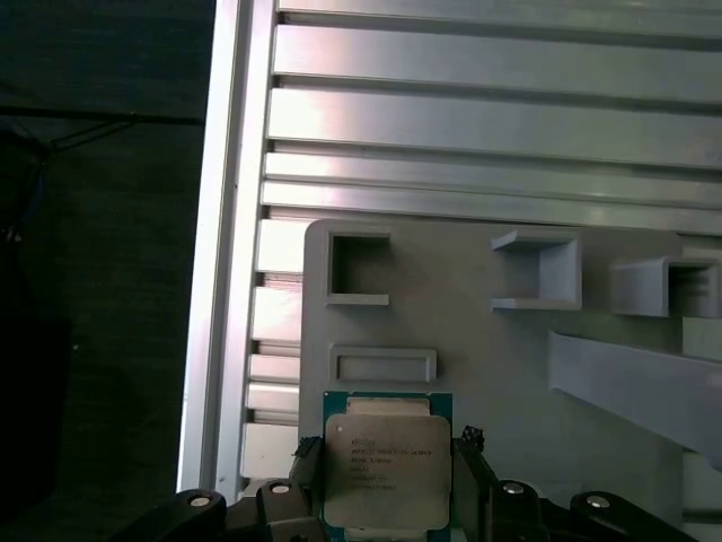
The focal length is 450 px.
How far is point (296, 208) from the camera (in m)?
0.268
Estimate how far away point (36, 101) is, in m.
1.145
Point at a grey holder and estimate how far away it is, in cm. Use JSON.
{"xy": [666, 287], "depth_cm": 21.6}
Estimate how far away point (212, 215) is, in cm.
26.4
